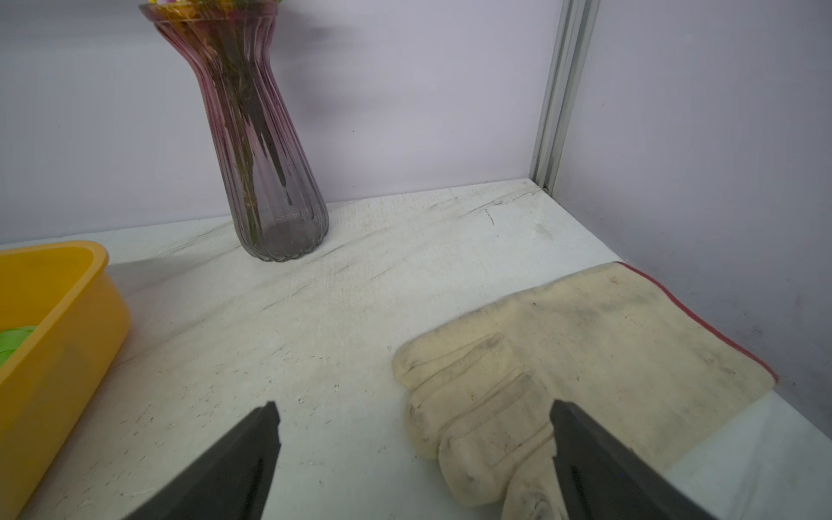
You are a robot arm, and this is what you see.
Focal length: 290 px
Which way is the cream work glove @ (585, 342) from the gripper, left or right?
Right
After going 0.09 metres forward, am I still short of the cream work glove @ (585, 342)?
Yes
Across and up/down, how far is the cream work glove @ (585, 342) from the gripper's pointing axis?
Right: 0.136 metres and down: 0.073 metres
